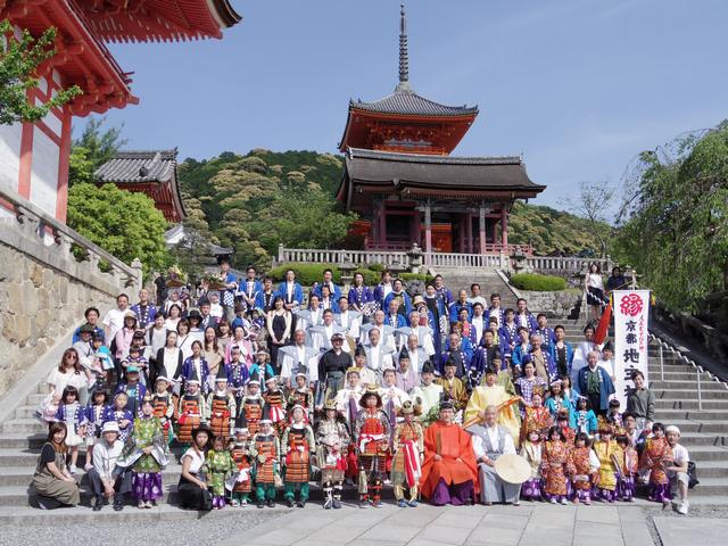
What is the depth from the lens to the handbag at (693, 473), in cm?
743.6
